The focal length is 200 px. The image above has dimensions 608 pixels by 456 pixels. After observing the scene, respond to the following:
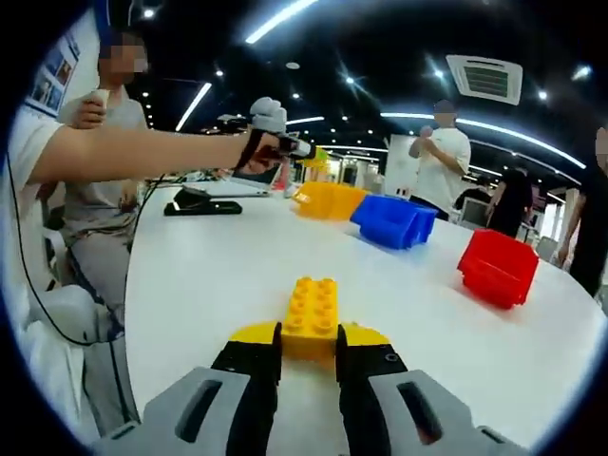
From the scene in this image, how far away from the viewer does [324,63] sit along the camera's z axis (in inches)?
90.87

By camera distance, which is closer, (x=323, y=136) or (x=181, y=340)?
(x=181, y=340)

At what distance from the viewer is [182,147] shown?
10.43 inches

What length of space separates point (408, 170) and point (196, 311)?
5.324 metres

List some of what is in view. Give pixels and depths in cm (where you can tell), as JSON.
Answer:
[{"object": "blue bin", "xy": [392, 220]}, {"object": "yellow bin", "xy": [328, 200], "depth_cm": 45.9}, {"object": "red bin", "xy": [498, 268]}, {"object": "yellow studded block", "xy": [313, 318], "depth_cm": 10.1}, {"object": "white table", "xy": [209, 285], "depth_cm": 15.7}]

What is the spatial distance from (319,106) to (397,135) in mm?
2211

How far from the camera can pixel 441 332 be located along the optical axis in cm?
12.6

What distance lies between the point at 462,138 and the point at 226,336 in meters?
1.608

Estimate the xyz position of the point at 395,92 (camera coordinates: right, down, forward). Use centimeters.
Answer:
(155.6, -243.2, 268.6)

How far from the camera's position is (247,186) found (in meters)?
0.733

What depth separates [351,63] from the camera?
2.179 meters

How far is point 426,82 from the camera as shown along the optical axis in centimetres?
203.1

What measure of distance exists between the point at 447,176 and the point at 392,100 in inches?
114.32

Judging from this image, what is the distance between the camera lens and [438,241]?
1.406 feet

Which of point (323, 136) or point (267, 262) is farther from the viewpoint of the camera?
point (323, 136)

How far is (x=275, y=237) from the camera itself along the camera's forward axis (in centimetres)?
29.8

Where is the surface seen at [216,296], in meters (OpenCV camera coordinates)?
(-0.075, 0.055, 0.145)

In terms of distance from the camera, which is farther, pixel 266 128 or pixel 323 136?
pixel 323 136
